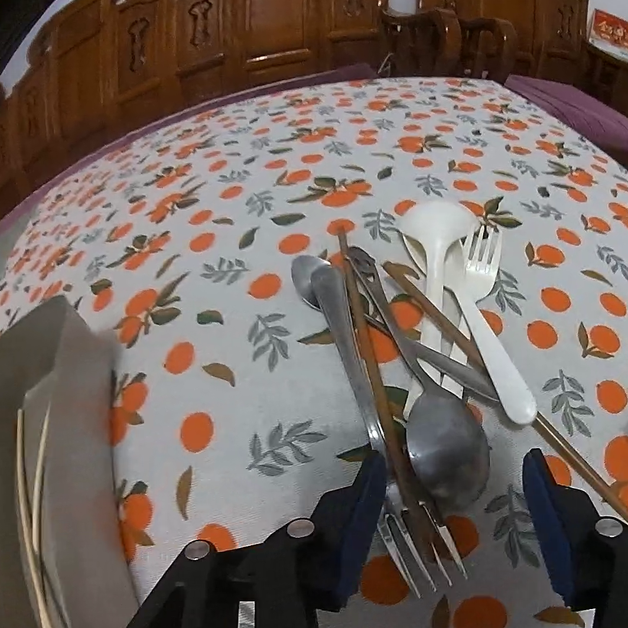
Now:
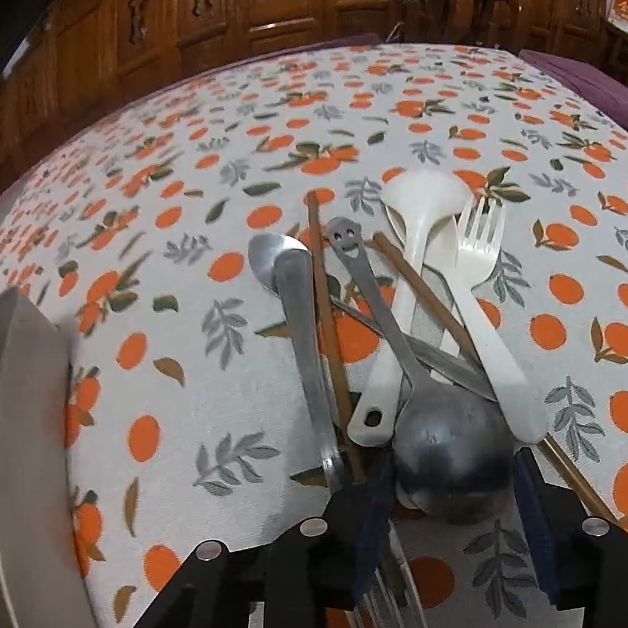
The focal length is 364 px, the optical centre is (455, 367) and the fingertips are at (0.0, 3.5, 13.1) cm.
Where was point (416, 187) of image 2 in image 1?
[431, 216]
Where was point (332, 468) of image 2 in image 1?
[379, 445]
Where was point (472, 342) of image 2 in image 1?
[477, 348]
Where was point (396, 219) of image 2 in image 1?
[413, 245]
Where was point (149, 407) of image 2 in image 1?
[200, 405]
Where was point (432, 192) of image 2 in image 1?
[444, 220]
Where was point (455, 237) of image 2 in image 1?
[463, 259]
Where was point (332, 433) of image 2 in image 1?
[377, 418]
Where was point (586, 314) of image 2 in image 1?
[574, 319]
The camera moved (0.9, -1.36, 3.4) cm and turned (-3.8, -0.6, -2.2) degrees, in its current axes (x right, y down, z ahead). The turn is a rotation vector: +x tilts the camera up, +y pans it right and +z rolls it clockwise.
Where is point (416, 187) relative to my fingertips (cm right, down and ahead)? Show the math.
Match in image 1: (431, 216)
Lens distortion: too large to triangulate
Estimated depth: about 17.2 cm
Right of the camera: about -2.0 cm
Down from the camera: about -9.4 cm
Offset = (right, down, depth) - fingertips = (-2.0, -9.4, 17.2) - (0.0, 3.5, 13.1) = (-2.0, -12.9, 4.1) cm
Between the fingers? no
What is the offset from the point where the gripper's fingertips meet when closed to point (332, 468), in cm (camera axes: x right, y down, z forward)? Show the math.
Match in image 1: (379, 445)
Lens distortion: too large to triangulate
Estimated depth: about 11.7 cm
Right of the camera: about -4.3 cm
Down from the camera: about 3.5 cm
Offset = (right, down, depth) - fingertips = (-4.3, 3.5, 11.7) - (0.0, 3.5, 13.1) = (-4.3, 0.0, -1.4) cm
Between the fingers? maybe
